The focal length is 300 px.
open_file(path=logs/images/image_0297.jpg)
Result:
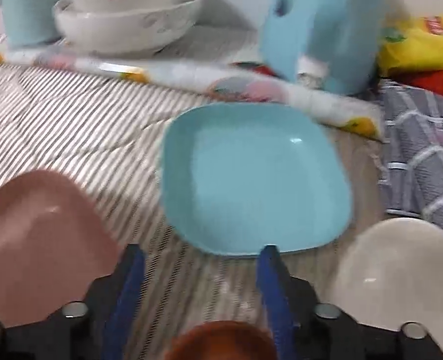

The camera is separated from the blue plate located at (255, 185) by 24.6 centimeters.
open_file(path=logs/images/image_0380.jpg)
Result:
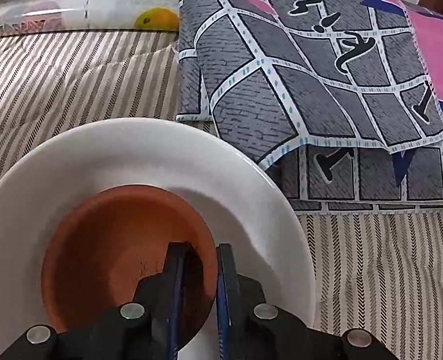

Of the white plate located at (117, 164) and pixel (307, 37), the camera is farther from pixel (307, 37).
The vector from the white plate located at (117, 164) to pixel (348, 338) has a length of 10.3 centimeters.
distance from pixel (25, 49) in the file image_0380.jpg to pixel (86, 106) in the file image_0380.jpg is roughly 10.7 centimeters
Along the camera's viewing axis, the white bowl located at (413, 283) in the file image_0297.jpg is 18.1 centimeters out.
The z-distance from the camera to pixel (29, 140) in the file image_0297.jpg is 26.7 centimeters.
